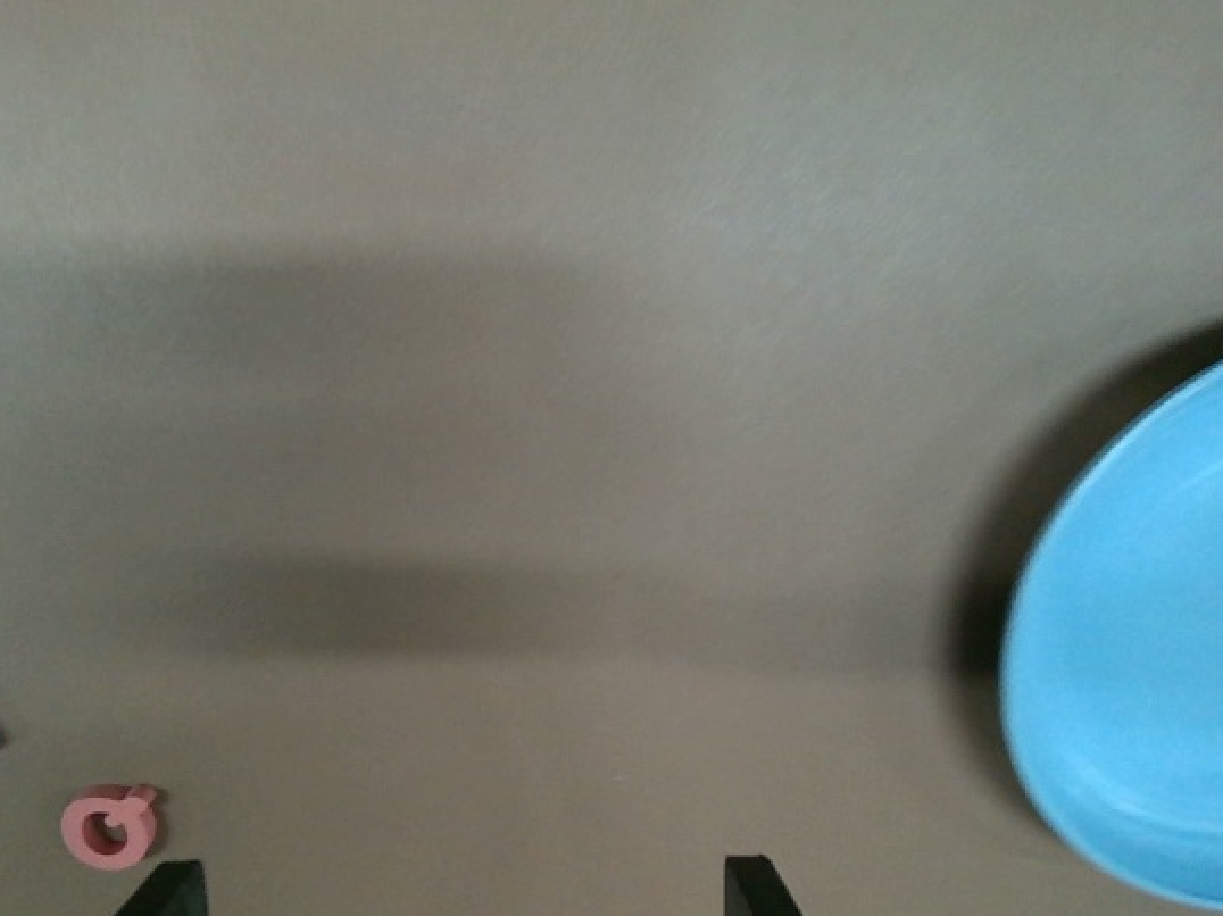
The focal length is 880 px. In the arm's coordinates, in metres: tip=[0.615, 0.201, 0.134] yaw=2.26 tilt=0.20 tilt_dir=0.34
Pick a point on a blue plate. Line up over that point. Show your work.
Blue plate: at (1146, 660)
Spot straight below the gripper: (516, 605)
Gap right in the picture ≈ 0.206 m
Gap up in the picture ≈ -0.014 m
Picture right, in the arm's axes = (cos(yaw), sin(yaw)) = (cos(2.26), sin(2.26)) = (-0.636, 0.772)
Picture up, in the arm's axes = (-sin(yaw), cos(yaw)) = (-0.772, -0.636)
Move = gap right · picture right + gap up · picture up = 0.206 · (-0.636, 0.772) + (-0.014) · (-0.772, -0.636) = (-0.120, 0.168) m
Goal = tip + move = (0.615, 0.201) + (-0.120, 0.168) = (0.495, 0.369) m
Distance to move = √((-0.120)² + 0.168²) = 0.206 m
Already lined up (within 0.02 m)? 0.206 ≥ 0.02, so no
